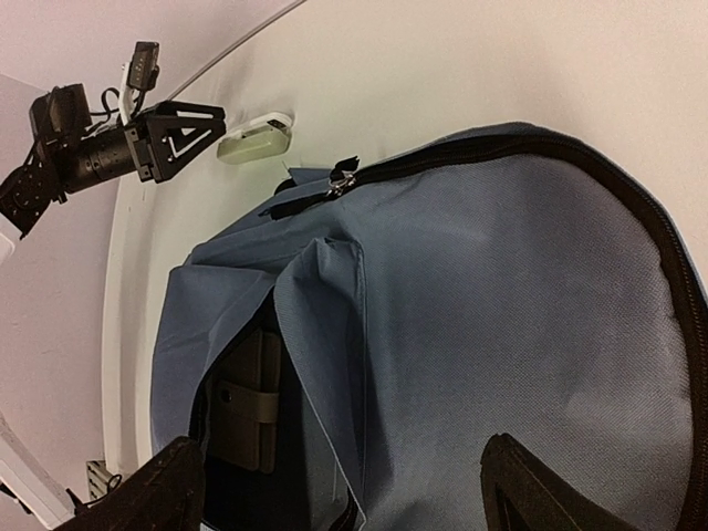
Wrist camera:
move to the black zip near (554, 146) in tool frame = Right 3.6 inches / up 2.8 inches / forward 3.7 inches
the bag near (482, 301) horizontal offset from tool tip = Right 2.6 inches
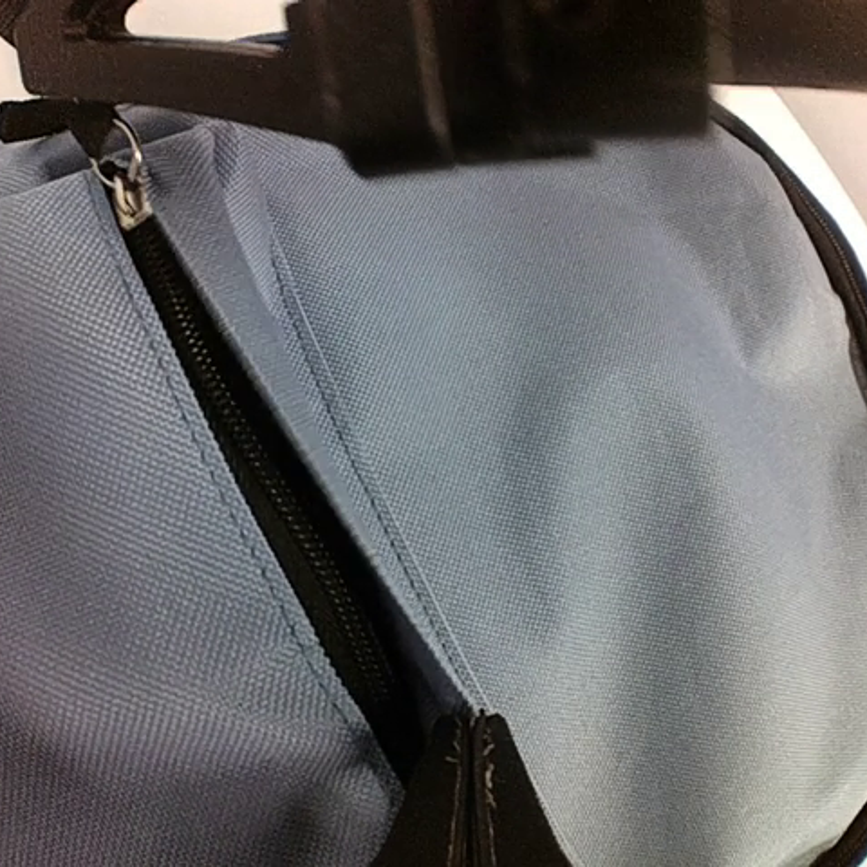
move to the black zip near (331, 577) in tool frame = Left 1.0 inches / up 0.7 inches / forward 0.7 inches
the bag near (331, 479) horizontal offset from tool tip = Left 1.1 inches
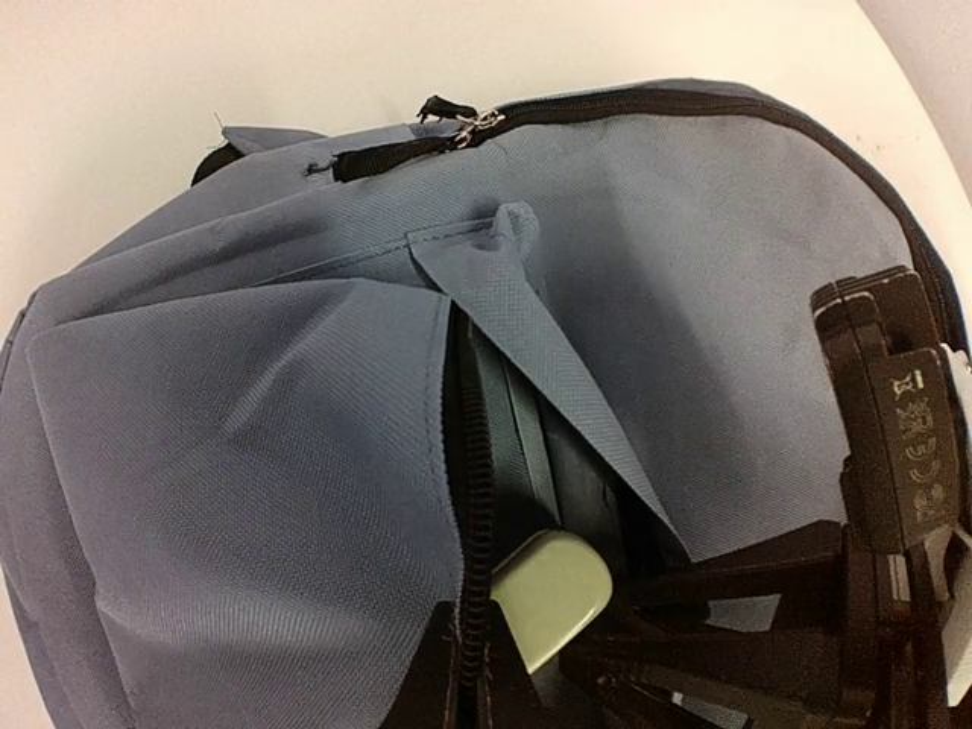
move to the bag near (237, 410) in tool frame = Left 2.6 inches / up 0.7 inches / forward 2.0 inches
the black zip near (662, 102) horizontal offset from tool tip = Right 3.0 inches
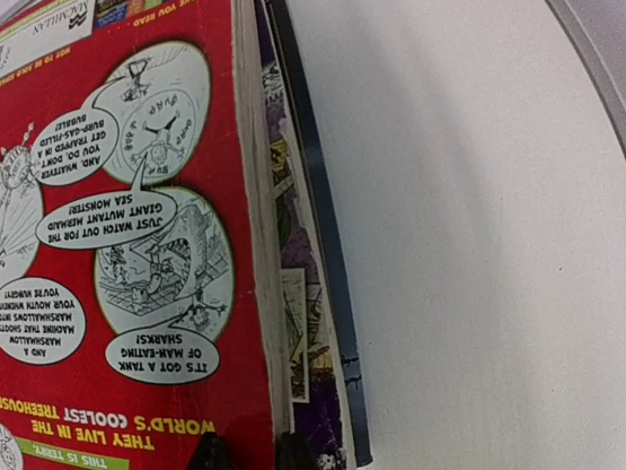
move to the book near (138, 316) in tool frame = Left 1.3 inches / up 1.1 inches / forward 0.7 inches
